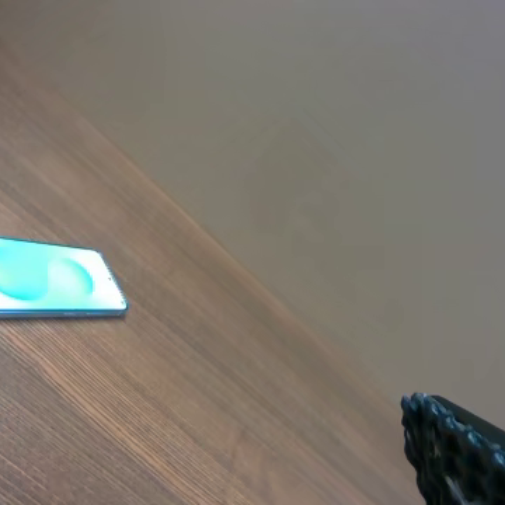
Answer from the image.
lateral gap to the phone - left: 13.5 cm
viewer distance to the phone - 31.4 cm
